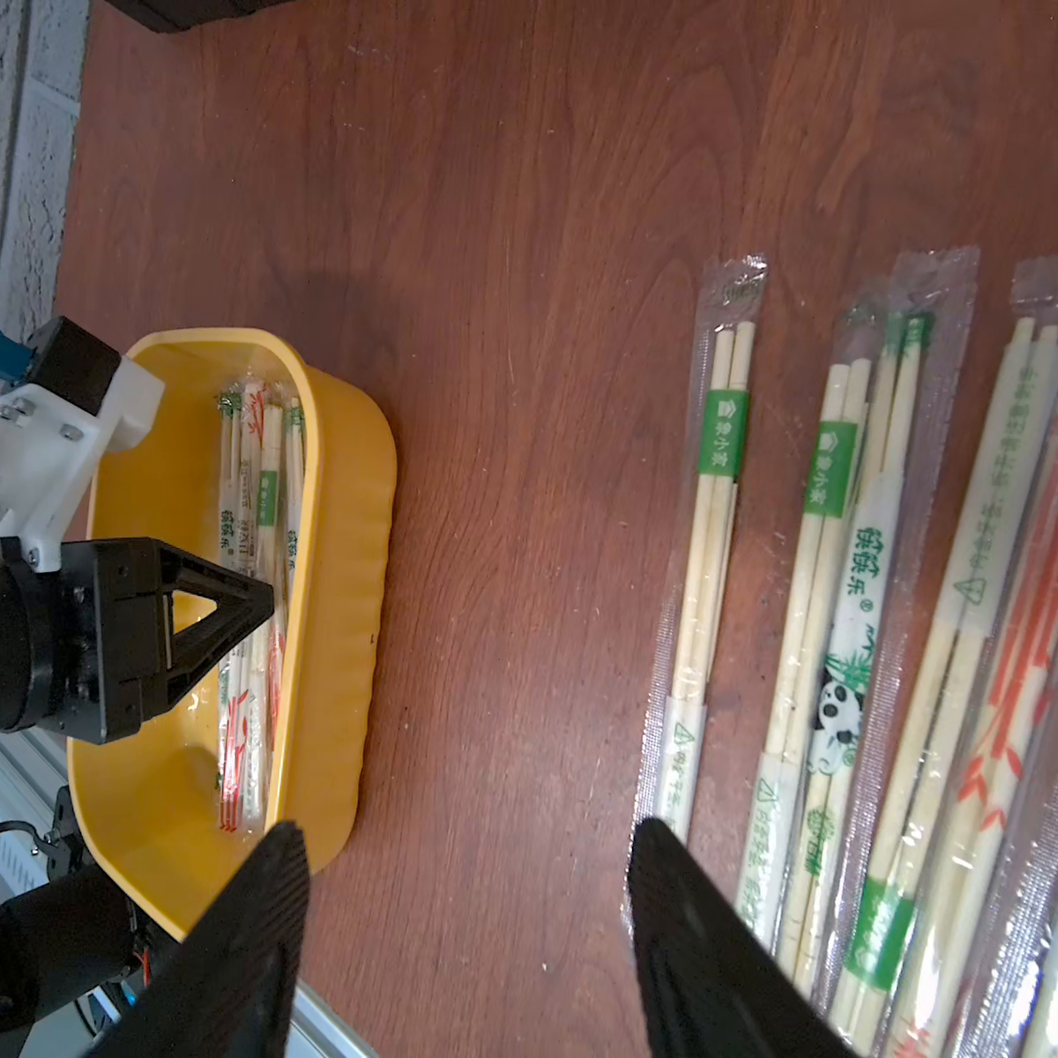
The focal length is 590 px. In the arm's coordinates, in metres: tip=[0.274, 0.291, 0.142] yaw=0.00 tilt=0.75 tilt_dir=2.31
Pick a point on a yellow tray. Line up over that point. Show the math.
Yellow tray: at (144, 795)
Spot straight below the gripper: (676, 707)
Gap right in the image ≈ -0.275 m
Gap up in the image ≈ -0.072 m
Image right, in the arm's axes = (cos(yaw), sin(yaw)) = (cos(0.00), sin(0.00)) = (1.000, 0.000)
Image up, in the arm's axes = (-sin(yaw), cos(yaw)) = (0.000, 1.000)
Move = gap right × image right + gap up × image up = -0.275 × (1.000, 0.000) + (-0.072) × (0.000, 1.000) = (-0.275, -0.072) m
Goal = tip + move = (0.274, 0.291) + (-0.275, -0.072) = (-0.001, 0.219) m
Distance to move = √((-0.275)² + (-0.072)²) = 0.284 m
Lined up before the move (within 0.02 m)? 0.284 ≥ 0.02, so no
